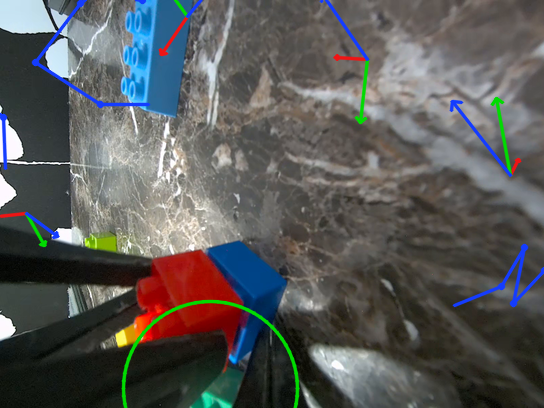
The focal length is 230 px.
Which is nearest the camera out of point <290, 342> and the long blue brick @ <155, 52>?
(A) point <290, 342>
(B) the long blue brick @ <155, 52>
A
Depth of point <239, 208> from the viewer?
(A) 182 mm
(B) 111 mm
B
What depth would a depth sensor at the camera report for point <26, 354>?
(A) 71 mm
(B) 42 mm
A
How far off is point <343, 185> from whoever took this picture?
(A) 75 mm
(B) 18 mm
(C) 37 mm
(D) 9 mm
A
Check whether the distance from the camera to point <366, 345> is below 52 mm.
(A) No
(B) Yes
A
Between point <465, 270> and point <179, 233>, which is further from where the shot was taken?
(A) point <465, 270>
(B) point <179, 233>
B
